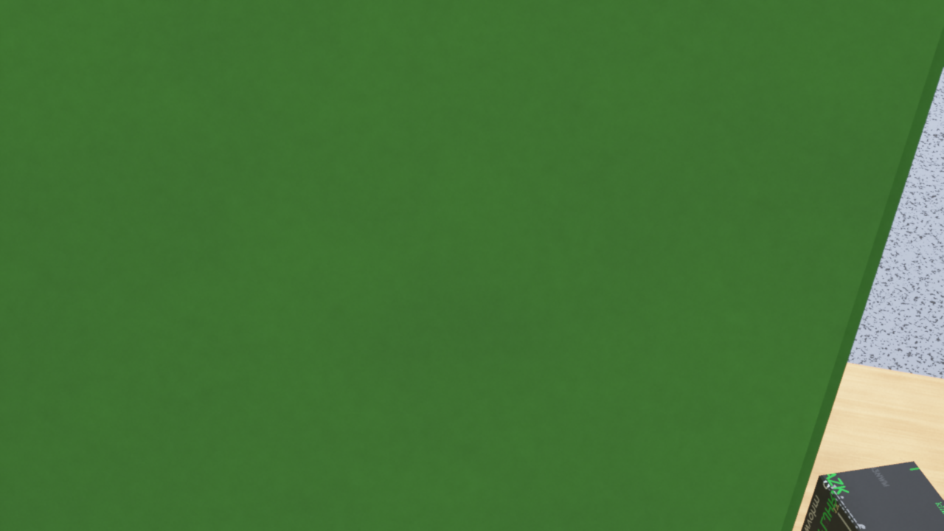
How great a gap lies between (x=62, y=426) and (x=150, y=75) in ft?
0.27

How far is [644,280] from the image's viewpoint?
16.06 inches

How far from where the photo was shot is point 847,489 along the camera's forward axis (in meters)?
0.89

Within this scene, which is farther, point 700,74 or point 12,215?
point 12,215

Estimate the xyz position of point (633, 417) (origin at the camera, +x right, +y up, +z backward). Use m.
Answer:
(0.031, -0.029, -0.426)

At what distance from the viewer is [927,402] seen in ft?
3.38

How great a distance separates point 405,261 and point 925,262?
76.0 centimetres

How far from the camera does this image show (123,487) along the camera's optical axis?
444mm

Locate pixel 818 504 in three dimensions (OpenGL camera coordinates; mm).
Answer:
(138, -95, -895)

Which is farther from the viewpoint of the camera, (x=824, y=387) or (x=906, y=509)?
(x=906, y=509)

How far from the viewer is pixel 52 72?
15.31 inches

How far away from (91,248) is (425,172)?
64 millimetres

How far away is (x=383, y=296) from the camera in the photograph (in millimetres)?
413

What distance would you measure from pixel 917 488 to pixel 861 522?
0.119 feet

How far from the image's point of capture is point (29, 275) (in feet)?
1.36

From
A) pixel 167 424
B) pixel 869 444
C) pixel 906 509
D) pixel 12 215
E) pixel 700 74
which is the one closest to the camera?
pixel 700 74

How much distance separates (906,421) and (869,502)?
0.468ft

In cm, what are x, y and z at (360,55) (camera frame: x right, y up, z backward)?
(-1.9, 3.6, -38.4)

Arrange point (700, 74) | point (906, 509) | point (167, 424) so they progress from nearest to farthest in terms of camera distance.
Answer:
1. point (700, 74)
2. point (167, 424)
3. point (906, 509)

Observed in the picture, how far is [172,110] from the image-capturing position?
0.39 metres

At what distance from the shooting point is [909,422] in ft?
3.34

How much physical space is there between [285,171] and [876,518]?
52.7cm
